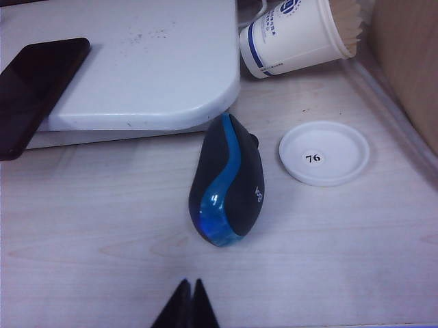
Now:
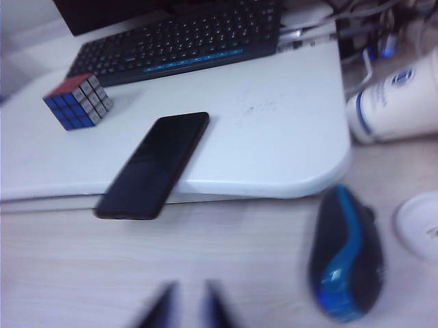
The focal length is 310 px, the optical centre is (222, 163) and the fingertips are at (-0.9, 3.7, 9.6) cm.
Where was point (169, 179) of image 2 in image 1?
[35, 113]
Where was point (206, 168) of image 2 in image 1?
[84, 101]
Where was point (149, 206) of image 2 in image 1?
[10, 144]
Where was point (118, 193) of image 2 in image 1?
out of view
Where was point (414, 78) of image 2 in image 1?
[300, 3]
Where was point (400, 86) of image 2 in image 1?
[287, 12]
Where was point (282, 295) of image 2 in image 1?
[169, 229]
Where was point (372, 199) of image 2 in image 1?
[259, 130]
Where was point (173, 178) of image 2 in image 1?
[41, 113]
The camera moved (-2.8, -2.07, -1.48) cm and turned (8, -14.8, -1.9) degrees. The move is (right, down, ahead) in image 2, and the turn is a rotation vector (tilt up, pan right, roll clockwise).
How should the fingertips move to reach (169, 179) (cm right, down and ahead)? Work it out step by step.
In image 1: (35, 113)
Lens distortion: small
With the camera's turn undone = (35, 113) rotated by (-8, 14.8, 1.9) degrees = (134, 156)
Disparity in x = 134 − 169 = -35 px
Pixels from centre = 134 − 222 = -88 px
Depth = (focal length × move right − pixels from centre × move ahead) / disparity = (310 × (-2.8) − (-88) × (-1.48)) / (-35) = (-868 − 130.24) / (-35) = -998.24 / (-35) = 28.5 cm
Right of the camera = (x − centre x) × depth / focal length = (169 − 222) × 28.5 / 310 = -4.9 cm
Down from the camera = (y − centre y) × depth / focal length = (179 − 163) × 28.5 / 310 = 1.5 cm
From the fingertips = (right, down, depth) − fingertips = (-4.9, 1.5, 28.5) − (-0.9, 3.7, 9.6) = (-4.0, -2.2, 18.9) cm
Between the fingers? no
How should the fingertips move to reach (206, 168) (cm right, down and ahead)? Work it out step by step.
In image 1: (84, 101)
Lens distortion: small
With the camera's turn undone = (84, 101) rotated by (-8, 14.8, 1.9) degrees = (175, 145)
Disparity in x = 175 − 206 = -31 px
Pixels from centre = 175 − 222 = -47 px
Depth = (focal length × move right − pixels from centre × move ahead) / disparity = (310 × (-2.8) − (-47) × (-1.48)) / (-31) = (-868 − 69.56) / (-31) = -937.56 / (-31) = 30.2 cm
Right of the camera = (x − centre x) × depth / focal length = (206 − 222) × 30.2 / 310 = -1.6 cm
Down from the camera = (y − centre y) × depth / focal length = (168 − 163) × 30.2 / 310 = 0.5 cm
From the fingertips = (right, down, depth) − fingertips = (-1.6, 0.5, 30.2) − (-0.9, 3.7, 9.6) = (-0.7, -3.2, 20.6) cm
Between the fingers? no
